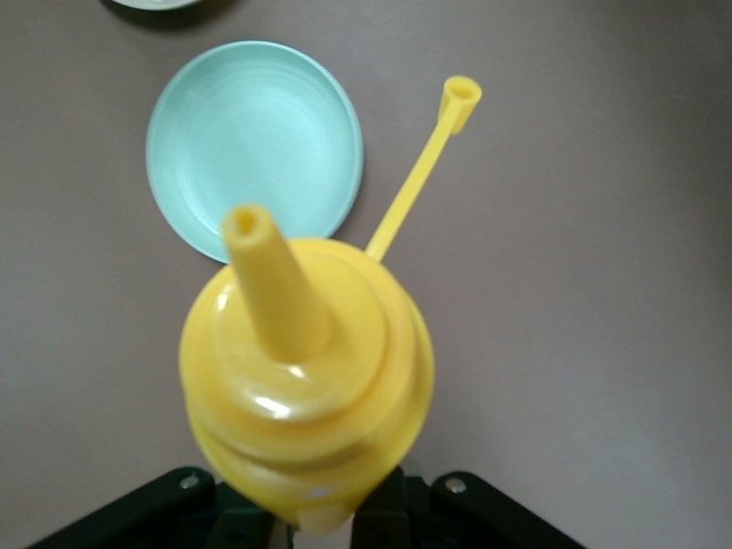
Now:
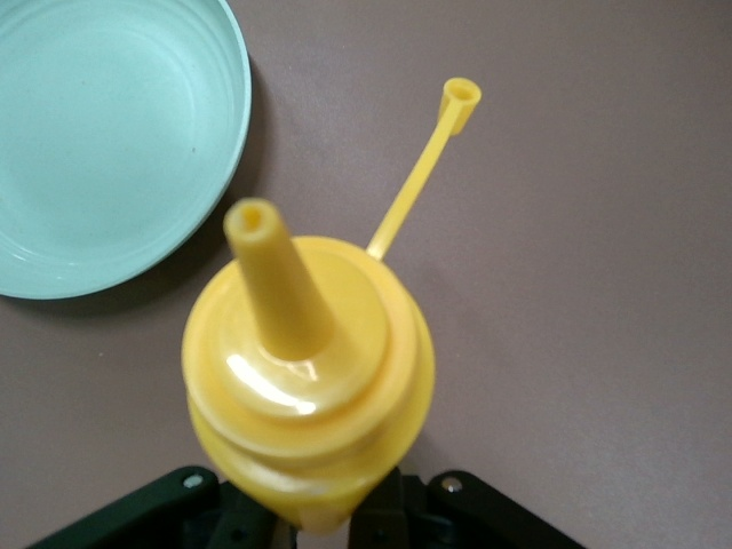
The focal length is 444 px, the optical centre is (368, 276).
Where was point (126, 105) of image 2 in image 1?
[275, 148]
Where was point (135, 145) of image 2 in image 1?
[279, 175]
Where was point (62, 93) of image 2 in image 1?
[238, 134]
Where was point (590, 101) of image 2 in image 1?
[549, 192]
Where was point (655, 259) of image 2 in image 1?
[561, 289]
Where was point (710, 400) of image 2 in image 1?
[568, 366]
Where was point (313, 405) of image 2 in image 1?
moved
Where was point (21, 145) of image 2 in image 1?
[213, 164]
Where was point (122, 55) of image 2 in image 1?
[276, 115]
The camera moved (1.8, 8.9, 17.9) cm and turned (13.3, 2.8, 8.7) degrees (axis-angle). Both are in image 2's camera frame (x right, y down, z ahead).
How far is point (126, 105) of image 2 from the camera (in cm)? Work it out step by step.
Match in image 1: (275, 148)
Lens distortion: small
With the camera's turn undone = (275, 148) rotated by (-13.3, -2.8, -8.7) degrees = (245, 270)
Shift in y = 270 - 105 = 165 px
Pixels from centre = 270 - 276 = -6 px
Depth = (focal length * move down - pixels from centre * move ahead) / shift = (444 * 8.9 - (-6) * 17.9) / 165 = (3951.6 - (-107.4)) / 165 = 4059 / 165 = 24.6 cm
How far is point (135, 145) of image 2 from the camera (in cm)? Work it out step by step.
Match in image 1: (279, 175)
Lens distortion: small
With the camera's turn undone = (279, 175) rotated by (-13.3, -2.8, -8.7) degrees = (252, 295)
Shift in y = 295 - 145 = 150 px
Pixels from centre = 295 - 276 = 19 px
Depth = (focal length * move down - pixels from centre * move ahead) / shift = (444 * 8.9 - 19 * 17.9) / 150 = (3951.6 - 340.1) / 150 = 3611.5 / 150 = 24.1 cm
